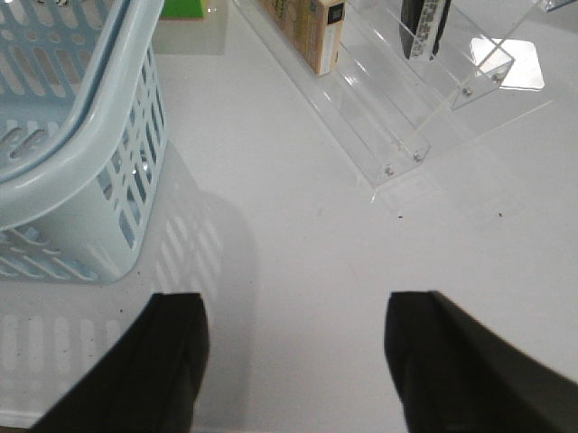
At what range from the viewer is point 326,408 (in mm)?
315

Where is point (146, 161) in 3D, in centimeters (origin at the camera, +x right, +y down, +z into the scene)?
(-11.1, -3.6, 35.4)

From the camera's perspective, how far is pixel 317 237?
1.250 ft

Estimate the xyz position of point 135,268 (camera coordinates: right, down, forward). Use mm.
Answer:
(-123, 51, 363)

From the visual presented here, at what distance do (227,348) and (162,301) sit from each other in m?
0.241

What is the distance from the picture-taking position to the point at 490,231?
38.8 cm

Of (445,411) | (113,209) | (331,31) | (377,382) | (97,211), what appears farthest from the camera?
(331,31)

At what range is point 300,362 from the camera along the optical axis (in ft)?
1.084

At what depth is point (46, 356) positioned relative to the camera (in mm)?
328

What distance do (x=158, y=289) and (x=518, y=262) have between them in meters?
0.297

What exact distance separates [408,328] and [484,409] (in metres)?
0.025

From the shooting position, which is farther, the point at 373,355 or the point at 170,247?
the point at 170,247

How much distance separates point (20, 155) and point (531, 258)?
1.499 ft

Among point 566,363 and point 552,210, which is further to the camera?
point 552,210

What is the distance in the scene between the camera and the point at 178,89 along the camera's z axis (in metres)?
0.462

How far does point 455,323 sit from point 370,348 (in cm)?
25.5

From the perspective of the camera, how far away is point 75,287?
1.159 ft

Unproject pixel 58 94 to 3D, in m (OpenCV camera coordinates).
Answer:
(-0.209, -0.103, 0.412)

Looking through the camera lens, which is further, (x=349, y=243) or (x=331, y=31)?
(x=331, y=31)

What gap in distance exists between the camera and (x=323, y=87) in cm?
46.7

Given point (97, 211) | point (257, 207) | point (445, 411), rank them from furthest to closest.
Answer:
point (257, 207) → point (97, 211) → point (445, 411)

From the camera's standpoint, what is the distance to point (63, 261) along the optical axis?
0.298 metres

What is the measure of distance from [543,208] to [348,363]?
227mm
